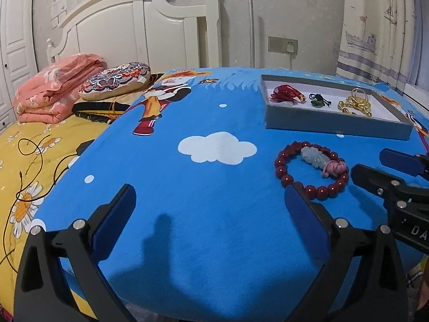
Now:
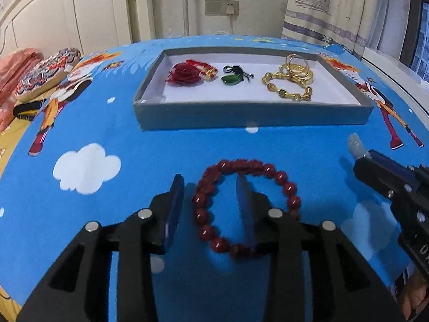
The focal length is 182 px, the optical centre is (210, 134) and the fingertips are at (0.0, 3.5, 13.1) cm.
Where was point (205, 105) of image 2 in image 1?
[315, 113]
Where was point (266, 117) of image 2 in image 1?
[349, 127]
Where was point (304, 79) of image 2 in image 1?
[365, 107]
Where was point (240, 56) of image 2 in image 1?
[318, 87]
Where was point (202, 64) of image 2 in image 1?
[294, 90]
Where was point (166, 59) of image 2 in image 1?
[263, 82]
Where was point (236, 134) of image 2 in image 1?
[332, 137]
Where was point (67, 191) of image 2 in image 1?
[204, 163]
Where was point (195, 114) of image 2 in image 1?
[305, 120]
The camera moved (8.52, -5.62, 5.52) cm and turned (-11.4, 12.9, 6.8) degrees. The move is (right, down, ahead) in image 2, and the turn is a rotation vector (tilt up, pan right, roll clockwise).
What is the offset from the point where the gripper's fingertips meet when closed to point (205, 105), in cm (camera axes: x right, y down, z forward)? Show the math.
Same point in image 1: (315, 113)
Lens distortion: too large to triangulate
Estimated depth ≈ 15.9 cm
Right of the camera = (x − centre x) × depth ÷ focal length = (205 − 210) × 15.9 ÷ 182 = -0.4 cm
Down from the camera = (y − centre y) × depth ÷ focal length = (105 − 134) × 15.9 ÷ 182 = -2.5 cm
Offset = (right, down, depth) − fingertips = (-0.4, -2.5, 15.9) − (0.0, 3.5, 13.1) = (-0.4, -6.0, 2.8) cm
Between the fingers? no
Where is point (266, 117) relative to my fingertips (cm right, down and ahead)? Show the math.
Same point in image 1: (349, 127)
Lens distortion: too large to triangulate
Estimated depth ≈ 17.2 cm
Right of the camera ≈ 5.5 cm
Down from the camera ≈ -1.7 cm
Offset = (right, down, depth) − fingertips = (5.5, -1.7, 17.2) − (0.0, 3.5, 13.1) = (5.5, -5.2, 4.1) cm
Between the fingers? no
